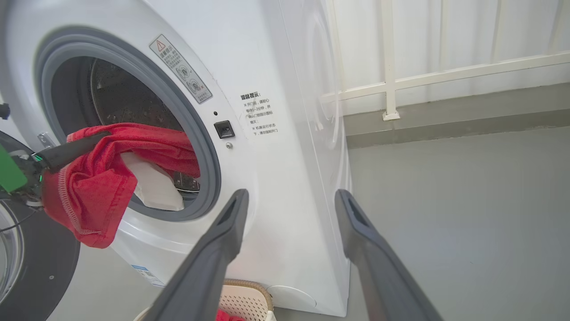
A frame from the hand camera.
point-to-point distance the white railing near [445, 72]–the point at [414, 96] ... 0.159 m
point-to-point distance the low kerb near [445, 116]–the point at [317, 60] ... 0.788 m
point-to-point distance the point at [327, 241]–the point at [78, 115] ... 0.476 m
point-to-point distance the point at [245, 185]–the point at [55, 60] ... 0.304 m
